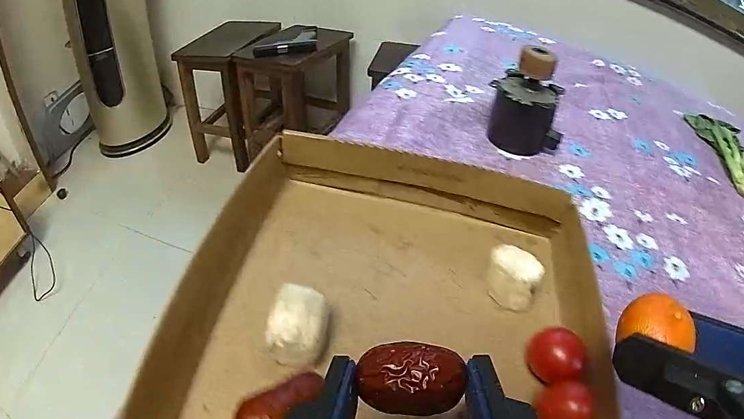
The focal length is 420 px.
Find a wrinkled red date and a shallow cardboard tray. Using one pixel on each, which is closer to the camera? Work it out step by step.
Wrinkled red date: at (402, 376), depth ≈ 11.1 cm
Shallow cardboard tray: at (394, 235), depth ≈ 26.0 cm
Depths: 11.1 < 26.0
Closer: wrinkled red date
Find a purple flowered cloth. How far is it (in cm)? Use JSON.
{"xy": [668, 199], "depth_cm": 34.2}
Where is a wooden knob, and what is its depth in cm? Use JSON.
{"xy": [537, 64], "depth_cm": 31.4}
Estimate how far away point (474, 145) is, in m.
0.355
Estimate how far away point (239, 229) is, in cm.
22.2
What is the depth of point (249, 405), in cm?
14.9
